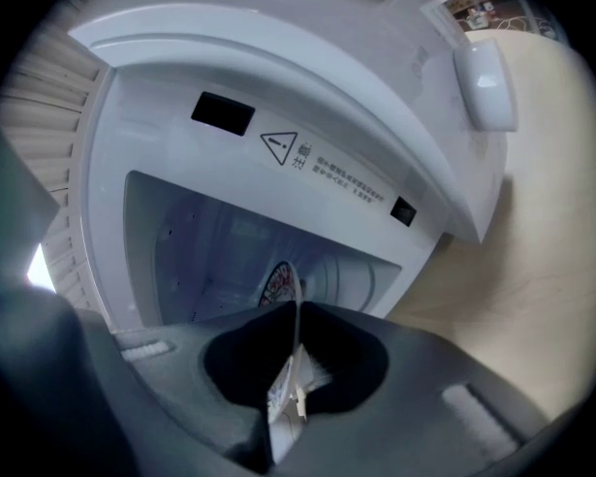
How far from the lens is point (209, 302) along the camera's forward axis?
0.28 metres

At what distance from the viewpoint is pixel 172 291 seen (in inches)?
7.36

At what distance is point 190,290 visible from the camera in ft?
0.76

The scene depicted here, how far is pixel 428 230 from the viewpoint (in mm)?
104

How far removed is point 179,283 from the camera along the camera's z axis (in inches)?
7.89

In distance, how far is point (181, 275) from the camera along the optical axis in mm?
203

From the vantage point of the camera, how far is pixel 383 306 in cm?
13.3

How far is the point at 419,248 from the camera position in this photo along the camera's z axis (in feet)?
0.36

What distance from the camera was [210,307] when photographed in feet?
0.90
